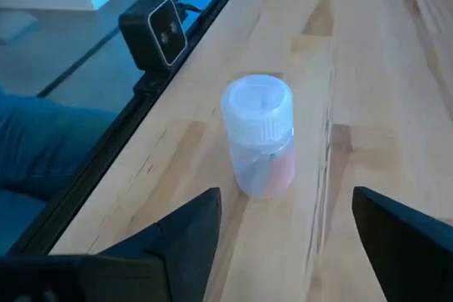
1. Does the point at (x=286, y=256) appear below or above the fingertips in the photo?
below
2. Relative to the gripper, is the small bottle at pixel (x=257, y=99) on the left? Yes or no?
yes
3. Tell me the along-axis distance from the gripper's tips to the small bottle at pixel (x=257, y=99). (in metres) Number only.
0.024
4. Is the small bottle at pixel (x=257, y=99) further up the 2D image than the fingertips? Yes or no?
yes
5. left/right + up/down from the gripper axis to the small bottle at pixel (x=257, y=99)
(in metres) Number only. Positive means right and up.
-0.014, 0.036
